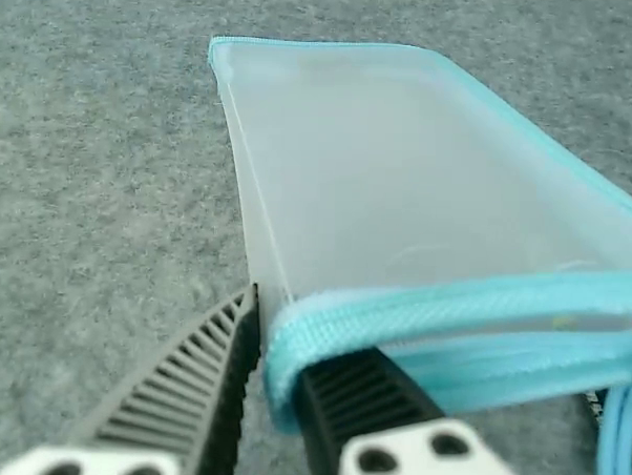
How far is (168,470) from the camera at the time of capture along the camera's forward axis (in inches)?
2.74

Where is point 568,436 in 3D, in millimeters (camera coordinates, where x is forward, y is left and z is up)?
(195, -104, -82)

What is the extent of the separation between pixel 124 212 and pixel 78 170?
0.039 m

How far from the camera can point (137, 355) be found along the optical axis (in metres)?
0.208

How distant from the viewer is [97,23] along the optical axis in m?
0.313

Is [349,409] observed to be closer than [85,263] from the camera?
Yes

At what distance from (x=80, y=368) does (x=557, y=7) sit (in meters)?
0.406

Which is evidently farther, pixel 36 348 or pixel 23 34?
pixel 23 34

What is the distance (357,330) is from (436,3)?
1.112 feet

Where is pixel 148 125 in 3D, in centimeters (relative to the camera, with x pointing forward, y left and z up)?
(27.0, 9.5, 6.3)

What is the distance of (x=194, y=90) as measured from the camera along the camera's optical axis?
0.287 metres

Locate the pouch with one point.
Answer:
(401,212)

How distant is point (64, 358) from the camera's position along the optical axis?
0.206 metres

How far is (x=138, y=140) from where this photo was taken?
26.4 centimetres

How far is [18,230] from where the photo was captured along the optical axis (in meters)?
0.236

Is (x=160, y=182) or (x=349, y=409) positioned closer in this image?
(x=349, y=409)

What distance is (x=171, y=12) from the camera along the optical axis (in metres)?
0.327

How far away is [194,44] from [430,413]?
0.295m
